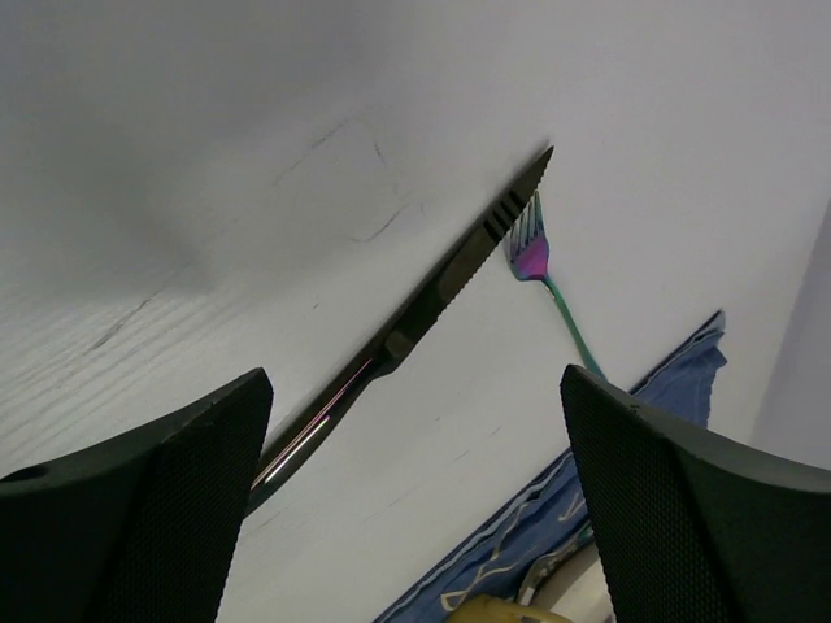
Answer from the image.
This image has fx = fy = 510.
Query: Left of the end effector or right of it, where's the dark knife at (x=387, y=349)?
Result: left
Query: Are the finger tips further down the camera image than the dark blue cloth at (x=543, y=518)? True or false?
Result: false
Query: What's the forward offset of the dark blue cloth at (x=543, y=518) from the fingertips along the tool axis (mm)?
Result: 44
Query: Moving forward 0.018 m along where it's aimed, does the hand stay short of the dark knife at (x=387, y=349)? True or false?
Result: true
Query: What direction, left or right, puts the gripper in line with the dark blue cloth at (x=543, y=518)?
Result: right
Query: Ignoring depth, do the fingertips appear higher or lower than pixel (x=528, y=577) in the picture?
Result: higher
